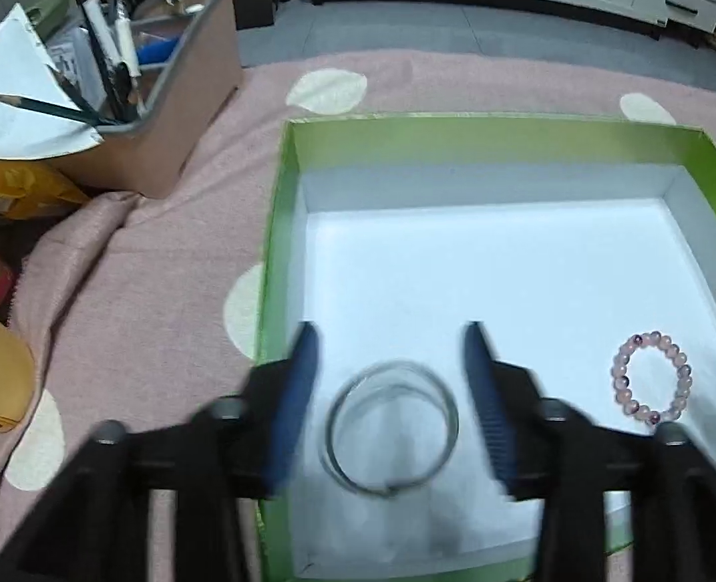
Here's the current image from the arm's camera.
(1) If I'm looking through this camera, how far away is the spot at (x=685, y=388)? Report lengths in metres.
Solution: Around 0.177 metres.
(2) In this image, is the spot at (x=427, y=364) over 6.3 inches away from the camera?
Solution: Yep.
